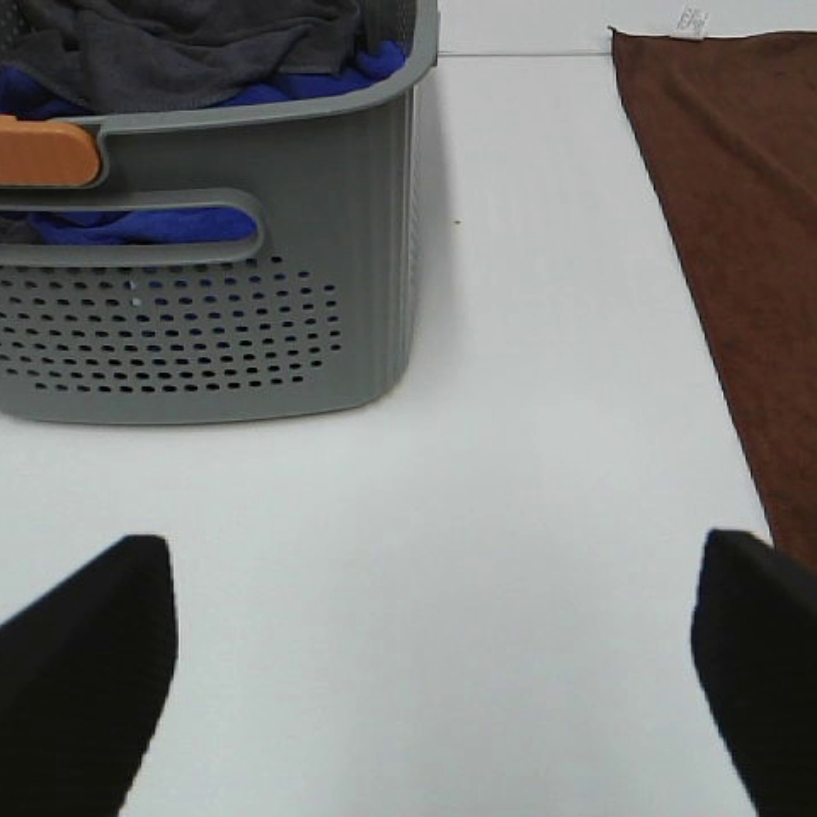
**Question:** The grey perforated basket at x=285, y=322: how far in front of the fingers, along the direction the hand points? Answer in a sentence.
**Answer:** That'd be 27.0 cm.

**Question:** Is the closest approach of the TCP's axis to the grey perforated basket at x=285, y=322 within 4 cm? True or false?
**Answer:** false

